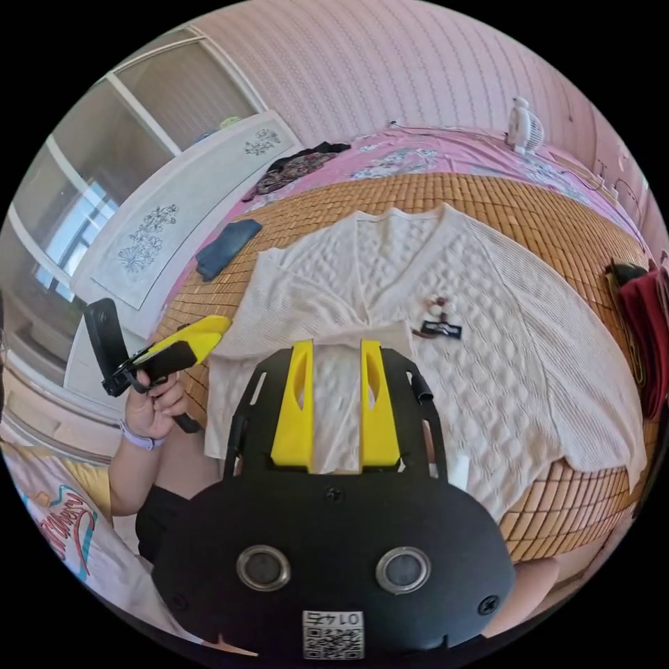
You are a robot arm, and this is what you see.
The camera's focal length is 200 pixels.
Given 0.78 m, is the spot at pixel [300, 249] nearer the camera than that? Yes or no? yes
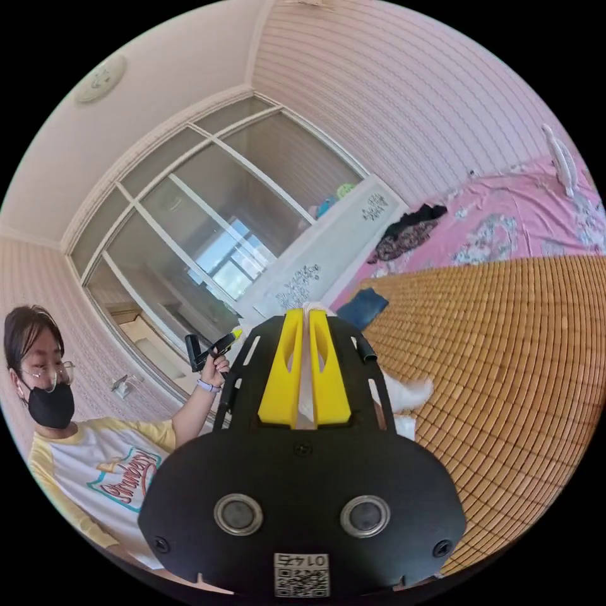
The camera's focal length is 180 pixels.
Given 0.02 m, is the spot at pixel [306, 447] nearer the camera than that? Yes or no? no
